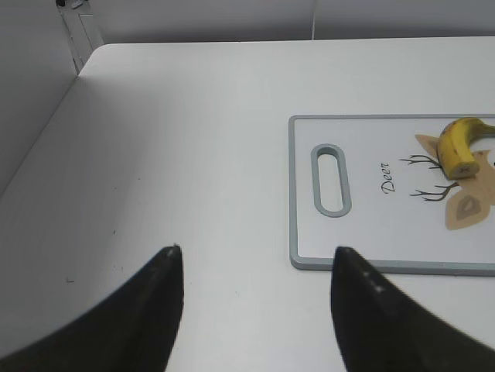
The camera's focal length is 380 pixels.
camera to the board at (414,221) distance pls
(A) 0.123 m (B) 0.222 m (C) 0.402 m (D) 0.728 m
(C) 0.402 m
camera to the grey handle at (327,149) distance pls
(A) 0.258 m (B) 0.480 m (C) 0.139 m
(B) 0.480 m
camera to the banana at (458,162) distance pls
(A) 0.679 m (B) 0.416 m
(B) 0.416 m
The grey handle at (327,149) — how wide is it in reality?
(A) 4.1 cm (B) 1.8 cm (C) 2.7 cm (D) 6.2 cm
(A) 4.1 cm
